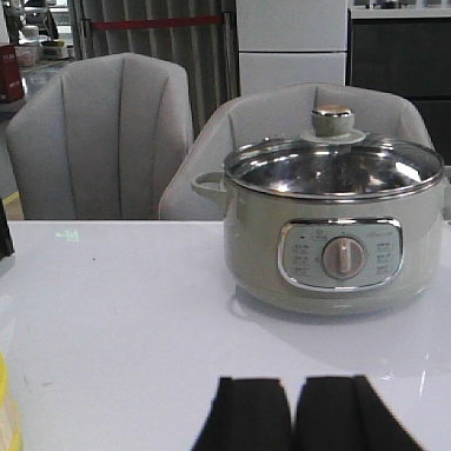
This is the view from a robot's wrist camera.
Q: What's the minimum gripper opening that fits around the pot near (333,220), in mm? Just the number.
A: 245
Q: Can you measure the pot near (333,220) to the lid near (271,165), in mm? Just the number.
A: 162
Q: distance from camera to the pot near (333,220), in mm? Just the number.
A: 535
